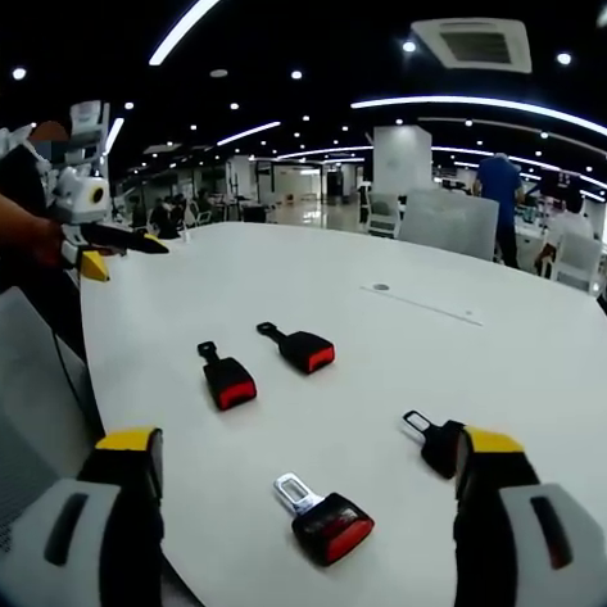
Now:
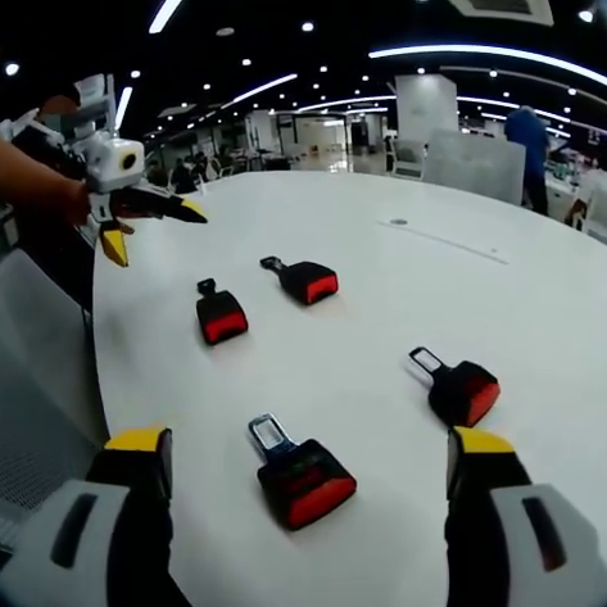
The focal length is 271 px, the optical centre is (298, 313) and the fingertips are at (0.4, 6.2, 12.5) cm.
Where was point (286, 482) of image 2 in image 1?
[319, 530]
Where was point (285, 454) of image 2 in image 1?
[312, 507]
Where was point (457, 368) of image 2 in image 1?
[444, 427]
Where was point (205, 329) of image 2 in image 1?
[218, 396]
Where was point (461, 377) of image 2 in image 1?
[448, 435]
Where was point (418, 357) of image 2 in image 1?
[411, 419]
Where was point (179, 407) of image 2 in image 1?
[201, 471]
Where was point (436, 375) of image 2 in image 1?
[427, 433]
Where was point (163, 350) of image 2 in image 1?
[174, 412]
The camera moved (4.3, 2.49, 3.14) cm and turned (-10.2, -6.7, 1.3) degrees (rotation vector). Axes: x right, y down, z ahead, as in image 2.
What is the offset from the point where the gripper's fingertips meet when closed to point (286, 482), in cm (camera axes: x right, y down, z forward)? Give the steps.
In image 1: (319, 530)
Lens distortion: too large to triangulate
Estimated depth ≈ 13.2 cm
Right of the camera ≈ -0.7 cm
Down from the camera ≈ 9.6 cm
From the fingertips = (right, down, depth) − fingertips = (-0.7, 9.6, 13.2) − (0.4, 6.2, 12.5) = (-1.1, 3.4, 0.7) cm
Would closing now pinch that exact spot? no
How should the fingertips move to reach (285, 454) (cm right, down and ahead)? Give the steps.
In image 1: (312, 507)
Lens distortion: too large to triangulate
Estimated depth ≈ 14.8 cm
Right of the camera ≈ -0.8 cm
Down from the camera ≈ 8.6 cm
From the fingertips = (right, down, depth) − fingertips = (-0.8, 8.6, 14.8) − (0.4, 6.2, 12.5) = (-1.2, 2.4, 2.3) cm
Would closing now pinch that exact spot? no
